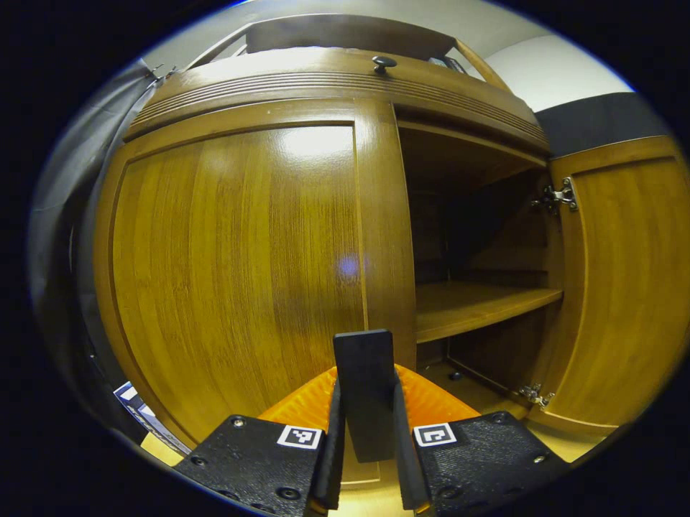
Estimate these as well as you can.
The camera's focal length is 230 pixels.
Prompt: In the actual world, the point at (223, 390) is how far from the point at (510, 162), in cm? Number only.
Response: 42.0

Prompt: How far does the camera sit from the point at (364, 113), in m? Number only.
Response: 0.145

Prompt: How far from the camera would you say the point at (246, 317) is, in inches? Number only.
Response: 5.2

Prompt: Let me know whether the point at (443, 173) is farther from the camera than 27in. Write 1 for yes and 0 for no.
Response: 0

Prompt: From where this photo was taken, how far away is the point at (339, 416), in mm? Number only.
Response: 78

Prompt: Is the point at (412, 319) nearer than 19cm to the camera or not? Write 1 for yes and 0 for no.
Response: 1

